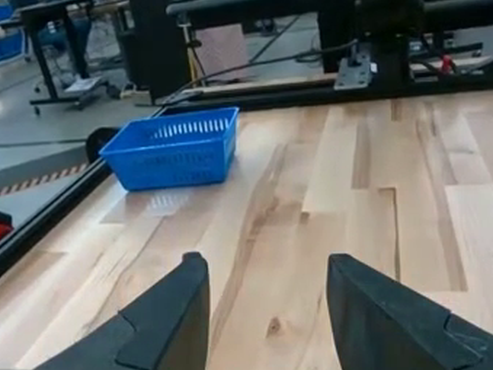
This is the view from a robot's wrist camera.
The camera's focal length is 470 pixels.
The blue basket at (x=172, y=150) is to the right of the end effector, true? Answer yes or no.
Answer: No
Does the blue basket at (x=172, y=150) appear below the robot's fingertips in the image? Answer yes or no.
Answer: No
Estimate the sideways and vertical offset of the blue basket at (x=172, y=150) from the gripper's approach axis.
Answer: Left 7.2 centimeters, down 8.1 centimeters
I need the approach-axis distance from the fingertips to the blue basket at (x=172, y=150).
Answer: 40.9 centimeters
